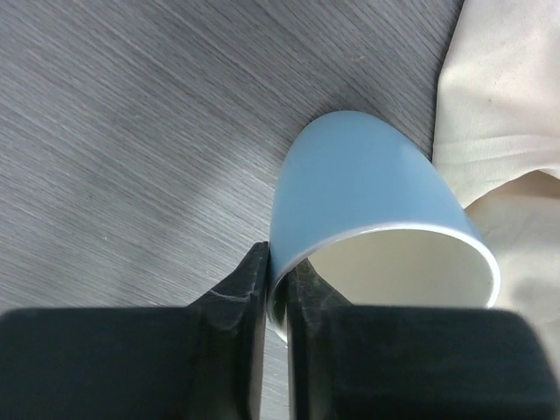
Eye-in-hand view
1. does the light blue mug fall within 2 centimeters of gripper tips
no
